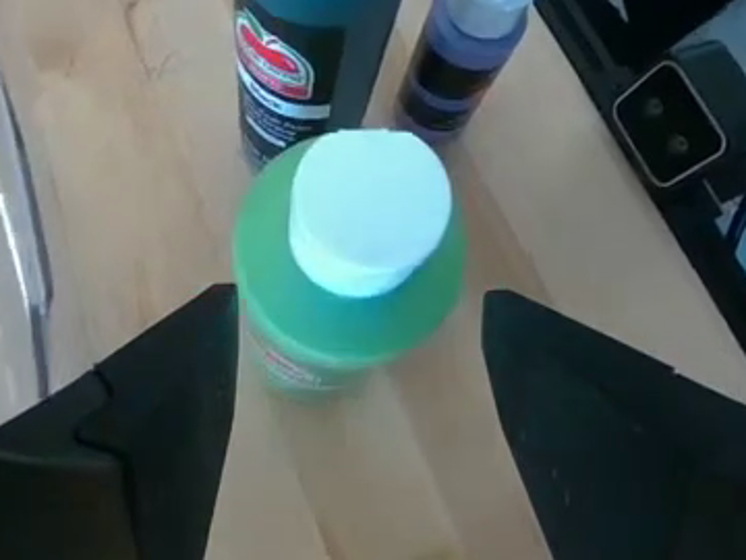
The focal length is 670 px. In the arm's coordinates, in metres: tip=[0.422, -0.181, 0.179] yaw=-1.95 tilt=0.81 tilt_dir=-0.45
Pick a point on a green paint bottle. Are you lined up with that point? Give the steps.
Green paint bottle: at (349, 305)
Spot straight below the gripper: (346, 349)
Offset right in the image ~ 0.000 m
Offset up in the image ~ 0.008 m
Image right, in the arm's axes = (cos(yaw), sin(yaw)) = (cos(-1.95), sin(-1.95)) = (-0.370, -0.929)
Image up, in the arm's axes = (-sin(yaw), cos(yaw)) = (0.929, -0.370)
Move = offset right * image right + offset up * image up = 0.000 * (-0.370, -0.929) + 0.008 * (0.929, -0.370) = (0.007, -0.003) m
New position = tip + move = (0.422, -0.181) + (0.007, -0.003) = (0.429, -0.184) m
Length of the move = sqrt(0.007**2 + (-0.003)**2) = 0.008 m
Lined up (within 0.02 m)? 0.008 < 0.02, so yes
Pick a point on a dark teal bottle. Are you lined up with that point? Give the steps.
Dark teal bottle: at (318, 7)
Spot straight below the gripper: (346, 349)
Offset right in the image ~ -0.004 m
Offset up in the image ~ 0.086 m
Image right, in the arm's axes = (cos(yaw), sin(yaw)) = (cos(-1.95), sin(-1.95)) = (-0.370, -0.929)
Image up, in the arm's axes = (-sin(yaw), cos(yaw)) = (0.929, -0.370)
Move = offset right * image right + offset up * image up = -0.004 * (-0.370, -0.929) + 0.086 * (0.929, -0.370) = (0.081, -0.028) m
New position = tip + move = (0.422, -0.181) + (0.081, -0.028) = (0.503, -0.209) m
Length of the move = sqrt(0.081**2 + (-0.028)**2) = 0.086 m
Lined up (within 0.02 m)? 0.086 >= 0.02, so no
